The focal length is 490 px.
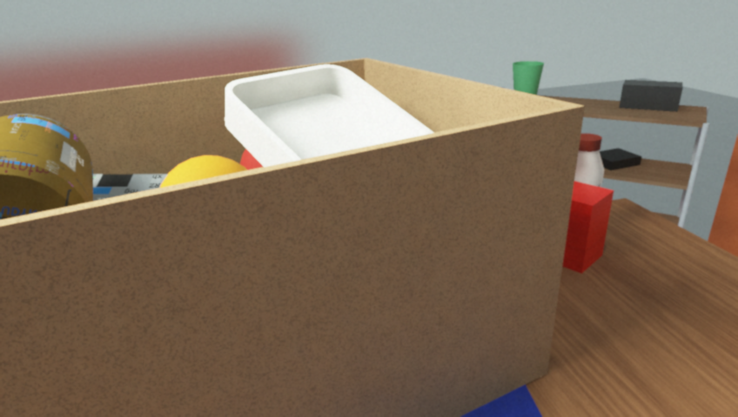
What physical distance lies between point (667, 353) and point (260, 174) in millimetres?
387

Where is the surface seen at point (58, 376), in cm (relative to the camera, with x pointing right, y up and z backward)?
(-13.5, -7.3, -21.2)

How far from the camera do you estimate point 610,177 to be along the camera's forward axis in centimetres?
130.9

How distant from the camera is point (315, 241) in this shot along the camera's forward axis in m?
0.248

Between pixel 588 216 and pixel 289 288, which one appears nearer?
pixel 289 288

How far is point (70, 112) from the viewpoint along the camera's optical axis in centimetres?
43.0

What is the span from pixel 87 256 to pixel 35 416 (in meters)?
0.079

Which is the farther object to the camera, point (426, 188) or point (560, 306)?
point (560, 306)

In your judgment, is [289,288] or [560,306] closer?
[289,288]

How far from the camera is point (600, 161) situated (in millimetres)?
558

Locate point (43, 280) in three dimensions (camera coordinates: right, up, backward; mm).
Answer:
(-131, -29, -195)

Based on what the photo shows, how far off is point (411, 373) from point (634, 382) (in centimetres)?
19.8

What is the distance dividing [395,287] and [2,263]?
0.187 metres

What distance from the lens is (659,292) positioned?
494 millimetres

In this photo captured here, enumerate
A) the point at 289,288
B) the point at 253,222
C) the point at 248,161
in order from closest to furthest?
the point at 253,222 → the point at 289,288 → the point at 248,161

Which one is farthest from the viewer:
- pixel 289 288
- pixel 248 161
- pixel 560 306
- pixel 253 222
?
pixel 560 306

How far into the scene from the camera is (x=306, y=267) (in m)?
0.251

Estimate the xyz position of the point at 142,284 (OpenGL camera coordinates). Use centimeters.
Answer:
(-10.0, -3.4, -21.5)

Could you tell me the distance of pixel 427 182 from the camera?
0.268 m

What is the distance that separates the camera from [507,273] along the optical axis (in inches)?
12.93

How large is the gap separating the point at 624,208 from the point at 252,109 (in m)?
0.527

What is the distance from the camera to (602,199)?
1.679ft

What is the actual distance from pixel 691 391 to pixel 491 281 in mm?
200
